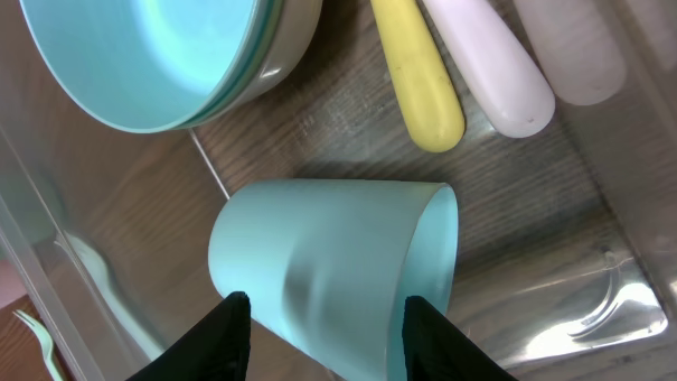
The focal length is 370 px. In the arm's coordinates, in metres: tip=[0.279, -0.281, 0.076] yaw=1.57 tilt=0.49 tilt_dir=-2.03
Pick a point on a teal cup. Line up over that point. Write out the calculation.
Teal cup: pixel (330, 247)
Going straight down, the gripper lands at: (348, 283)
Gap right in the picture ≈ -0.010 m
Gap up in the picture ≈ 0.006 m
Picture right, in the arm's axes = (cos(yaw), sin(yaw)) = (cos(1.57), sin(1.57)) = (0.001, 1.000)
Picture up, in the arm's axes = (-sin(yaw), cos(yaw)) = (-1.000, 0.001)
Move = gap right × picture right + gap up × picture up = -0.010 × (0.001, 1.000) + 0.006 × (-1.000, 0.001) = (-0.006, -0.010) m
Target = tip + move = (0.279, -0.281) + (-0.006, -0.010) = (0.273, -0.291) m
Length of the move = √((-0.006)² + (-0.010)²) = 0.012 m
Lined up already (within 0.02 m)? 0.012 < 0.02, so yes
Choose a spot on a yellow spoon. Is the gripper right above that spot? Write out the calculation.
Yellow spoon: pixel (426, 99)
Going straight down, the gripper lands at: (348, 283)
Gap right in the picture ≈ 0.008 m
Gap up in the picture ≈ 0.052 m
Picture right, in the arm's axes = (cos(yaw), sin(yaw)) = (cos(1.57), sin(1.57)) = (0.001, 1.000)
Picture up, in the arm's axes = (-sin(yaw), cos(yaw)) = (-1.000, 0.001)
Move = gap right × picture right + gap up × picture up = 0.008 × (0.001, 1.000) + 0.052 × (-1.000, 0.001) = (-0.052, 0.008) m
Target = tip + move = (0.279, -0.281) + (-0.052, 0.008) = (0.227, -0.273) m
Length of the move = √((-0.052)² + 0.008²) = 0.053 m
Lined up (within 0.02 m)? 0.053 ≥ 0.02, so no
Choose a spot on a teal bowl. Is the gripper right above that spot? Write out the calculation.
Teal bowl: pixel (148, 40)
Going straight down, the gripper lands at: (348, 283)
Gap right in the picture ≈ -0.129 m
Gap up in the picture ≈ 0.078 m
Picture right, in the arm's axes = (cos(yaw), sin(yaw)) = (cos(1.57), sin(1.57)) = (0.001, 1.000)
Picture up, in the arm's axes = (-sin(yaw), cos(yaw)) = (-1.000, 0.001)
Move = gap right × picture right + gap up × picture up = -0.129 × (0.001, 1.000) + 0.078 × (-1.000, 0.001) = (-0.078, -0.129) m
Target = tip + move = (0.279, -0.281) + (-0.078, -0.129) = (0.201, -0.410) m
Length of the move = √((-0.078)² + (-0.129)²) = 0.151 m
Lined up (within 0.02 m)? 0.151 ≥ 0.02, so no
